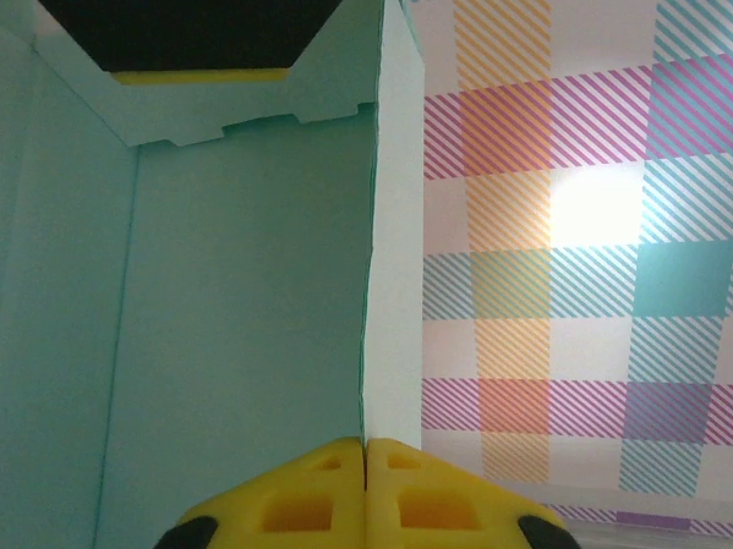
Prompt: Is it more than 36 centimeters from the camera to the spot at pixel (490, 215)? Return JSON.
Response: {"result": true}

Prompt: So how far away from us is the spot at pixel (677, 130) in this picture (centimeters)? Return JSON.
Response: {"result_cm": 46.5}

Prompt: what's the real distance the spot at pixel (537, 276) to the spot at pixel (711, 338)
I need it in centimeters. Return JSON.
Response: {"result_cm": 19.9}

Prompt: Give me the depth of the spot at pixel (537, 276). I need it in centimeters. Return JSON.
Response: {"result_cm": 55.4}

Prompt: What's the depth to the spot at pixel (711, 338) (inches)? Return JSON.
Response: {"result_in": 21.0}

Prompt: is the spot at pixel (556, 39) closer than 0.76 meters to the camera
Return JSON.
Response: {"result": true}

